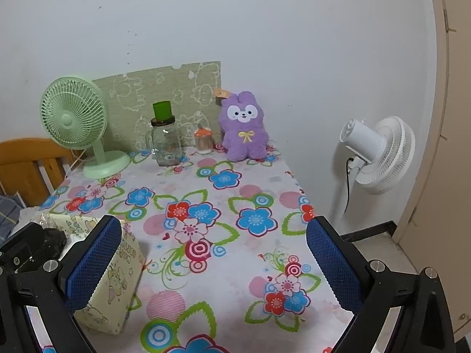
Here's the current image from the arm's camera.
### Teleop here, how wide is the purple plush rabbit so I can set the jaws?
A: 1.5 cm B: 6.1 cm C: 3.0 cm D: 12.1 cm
D

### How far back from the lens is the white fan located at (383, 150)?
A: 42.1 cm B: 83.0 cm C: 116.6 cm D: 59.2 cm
D

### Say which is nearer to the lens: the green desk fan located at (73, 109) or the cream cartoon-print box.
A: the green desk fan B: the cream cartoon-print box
B

